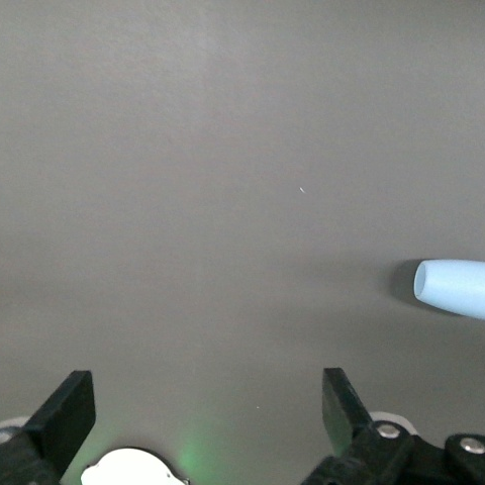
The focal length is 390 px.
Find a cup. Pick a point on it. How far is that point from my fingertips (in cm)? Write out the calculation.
Where the fingertips would meet: at (209, 394), depth ~ 16.4 cm
Cup: at (481, 290), depth ~ 47.4 cm
Forward = object depth - fingertip depth = 47.4 - 16.4 = 31.0 cm
Right of the fingertips ~ 31.1 cm
Down from the fingertips ~ -0.9 cm
Straight-line distance = sqrt(forward**2 + right**2 + down**2) = sqrt(31.0**2 + 31.1**2 + (-0.9)**2) = 43.9 cm
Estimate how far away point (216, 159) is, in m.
0.530
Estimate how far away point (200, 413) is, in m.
0.631
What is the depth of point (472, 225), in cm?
51.8
